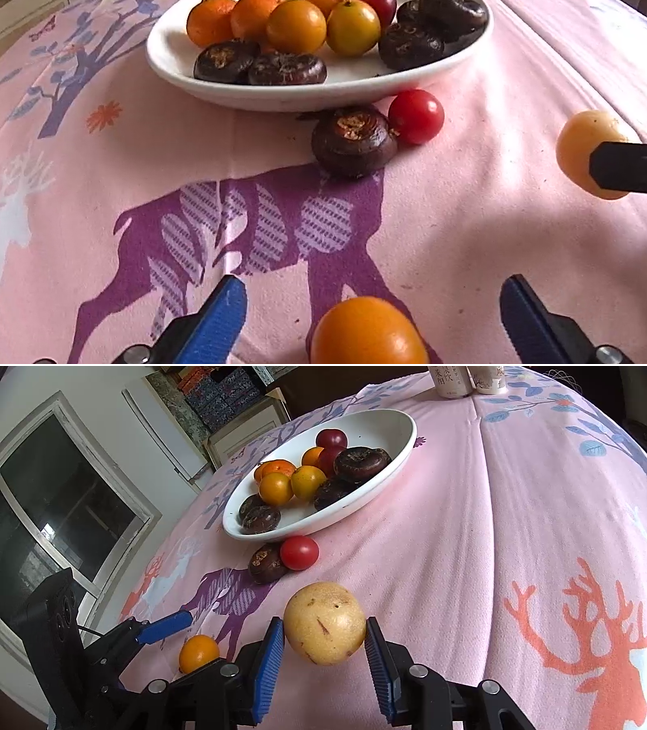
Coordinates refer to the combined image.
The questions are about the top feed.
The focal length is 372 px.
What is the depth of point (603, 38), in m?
0.292
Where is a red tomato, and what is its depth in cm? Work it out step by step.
Location: (417, 116)
Endpoints: (399, 92), (432, 139)
Size in pixels = sqrt((432 - 399)^2 + (139 - 92)^2) = 57 px
Actual size ≈ 2.8 cm
Distance = focal length * actual size / size in pixels = 372 * 2.8 / 57 = 18.3 cm
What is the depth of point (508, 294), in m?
0.102
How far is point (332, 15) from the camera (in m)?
0.216
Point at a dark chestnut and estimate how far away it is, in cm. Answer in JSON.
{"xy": [354, 141], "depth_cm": 16.9}
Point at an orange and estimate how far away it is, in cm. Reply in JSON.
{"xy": [370, 356], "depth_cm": 9.7}
